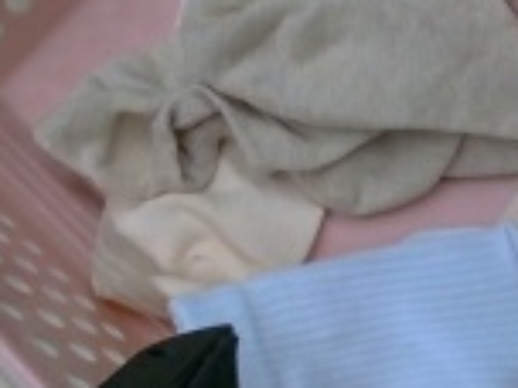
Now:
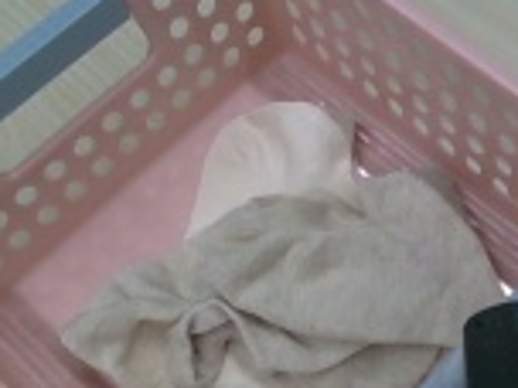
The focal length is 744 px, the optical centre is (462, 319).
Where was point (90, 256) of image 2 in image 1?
[74, 55]
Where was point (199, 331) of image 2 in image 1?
[183, 124]
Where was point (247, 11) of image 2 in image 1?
out of view
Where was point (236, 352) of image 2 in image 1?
[231, 151]
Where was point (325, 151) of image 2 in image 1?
out of view
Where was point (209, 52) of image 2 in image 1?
out of view
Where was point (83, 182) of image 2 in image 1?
out of view
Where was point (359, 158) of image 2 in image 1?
out of view
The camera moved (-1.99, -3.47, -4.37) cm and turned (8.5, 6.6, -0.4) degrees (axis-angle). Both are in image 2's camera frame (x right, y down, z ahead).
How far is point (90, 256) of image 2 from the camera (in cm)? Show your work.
In image 1: (74, 55)
Lens distortion: small
With the camera's turn undone = (74, 55) rotated by (-8.5, -6.6, 0.4) degrees = (-21, 157)
Disparity in x = -21 - 90 = -111 px
Pixels from centre = -21 - 462 = -483 px
Depth = (focal length * move right - pixels from centre * move ahead) / disparity = (744 * (-1.99) - (-483) * (-4.37)) / (-111) = (-1480.56 - 2110.71) / (-111) = -3591.27 / (-111) = 32.4 cm
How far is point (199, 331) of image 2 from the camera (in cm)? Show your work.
In image 1: (183, 124)
Lens distortion: small
With the camera's turn undone = (183, 124) rotated by (-8.5, -6.6, 0.4) degrees = (91, 229)
Disparity in x = 91 - 199 = -108 px
Pixels from centre = 91 - 462 = -371 px
Depth = (focal length * move right - pixels from centre * move ahead) / disparity = (744 * (-1.99) - (-371) * (-4.37)) / (-108) = (-1480.56 - 1621.27) / (-108) = -3101.83 / (-108) = 28.7 cm
